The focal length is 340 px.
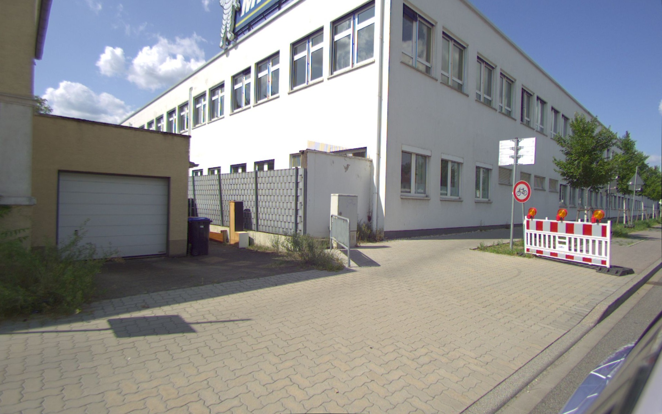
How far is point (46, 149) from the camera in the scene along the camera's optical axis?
763 cm

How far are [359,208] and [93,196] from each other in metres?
7.63

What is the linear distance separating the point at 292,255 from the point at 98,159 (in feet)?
17.3

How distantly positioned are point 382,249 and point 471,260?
7.26ft

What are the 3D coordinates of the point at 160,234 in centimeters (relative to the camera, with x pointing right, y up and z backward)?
(-465, -83, -955)

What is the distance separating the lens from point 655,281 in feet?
23.7

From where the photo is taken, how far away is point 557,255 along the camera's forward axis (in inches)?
344

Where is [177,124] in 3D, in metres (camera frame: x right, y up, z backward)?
(-11.91, 6.04, -27.28)

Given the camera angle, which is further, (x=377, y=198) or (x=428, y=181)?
(x=428, y=181)

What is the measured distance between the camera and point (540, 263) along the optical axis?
26.8 feet

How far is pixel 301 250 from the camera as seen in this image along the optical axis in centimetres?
736

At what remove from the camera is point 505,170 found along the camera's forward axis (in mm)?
18888

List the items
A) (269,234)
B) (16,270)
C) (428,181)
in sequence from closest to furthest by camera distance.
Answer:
1. (16,270)
2. (269,234)
3. (428,181)

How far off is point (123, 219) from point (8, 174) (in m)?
4.06

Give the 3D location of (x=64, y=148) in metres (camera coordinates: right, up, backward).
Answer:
(-6.00, 1.21, -7.83)

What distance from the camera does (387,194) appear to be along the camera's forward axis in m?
11.7

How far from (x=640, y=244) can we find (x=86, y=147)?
60.1ft

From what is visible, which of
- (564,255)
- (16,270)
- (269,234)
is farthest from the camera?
(269,234)

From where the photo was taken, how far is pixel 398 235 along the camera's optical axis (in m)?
12.2

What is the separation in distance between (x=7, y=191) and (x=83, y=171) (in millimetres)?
3398

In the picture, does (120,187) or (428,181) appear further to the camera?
(428,181)

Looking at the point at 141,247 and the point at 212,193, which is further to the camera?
the point at 212,193

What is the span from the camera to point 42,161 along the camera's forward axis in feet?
24.9
